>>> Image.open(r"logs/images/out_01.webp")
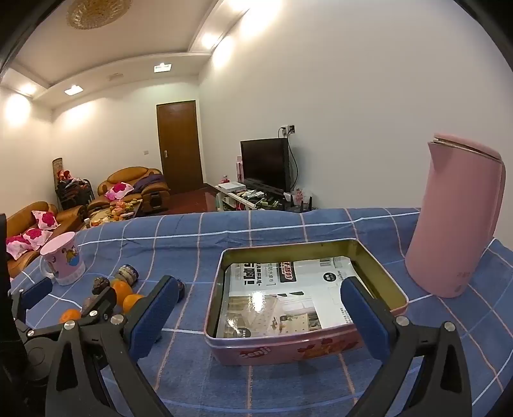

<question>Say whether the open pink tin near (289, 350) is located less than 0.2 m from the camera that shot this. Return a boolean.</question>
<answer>True</answer>
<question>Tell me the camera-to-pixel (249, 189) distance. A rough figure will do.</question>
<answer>~2.1 m</answer>
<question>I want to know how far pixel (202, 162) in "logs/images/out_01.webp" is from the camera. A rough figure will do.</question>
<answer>~4.2 m</answer>
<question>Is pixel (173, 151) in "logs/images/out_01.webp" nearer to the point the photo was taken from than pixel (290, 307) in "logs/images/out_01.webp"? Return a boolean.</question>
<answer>False</answer>
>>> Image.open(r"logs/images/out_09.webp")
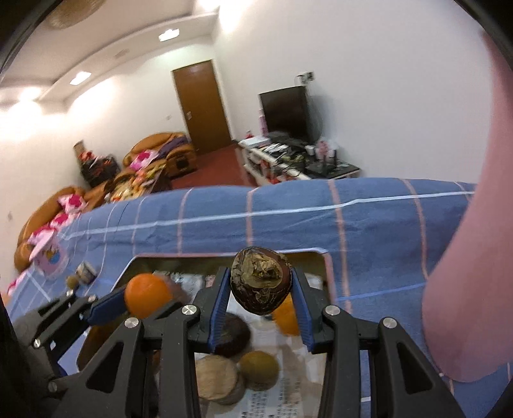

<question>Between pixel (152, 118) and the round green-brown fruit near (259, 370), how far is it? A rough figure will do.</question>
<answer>~4.4 m</answer>
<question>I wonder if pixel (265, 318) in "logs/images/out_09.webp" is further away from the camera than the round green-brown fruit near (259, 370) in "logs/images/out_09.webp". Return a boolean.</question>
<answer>True</answer>
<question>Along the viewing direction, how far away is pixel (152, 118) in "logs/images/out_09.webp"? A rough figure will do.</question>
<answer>~3.3 m</answer>
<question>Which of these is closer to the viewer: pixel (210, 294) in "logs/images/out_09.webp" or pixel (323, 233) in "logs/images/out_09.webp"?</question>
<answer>Pixel (210, 294) in "logs/images/out_09.webp"</answer>
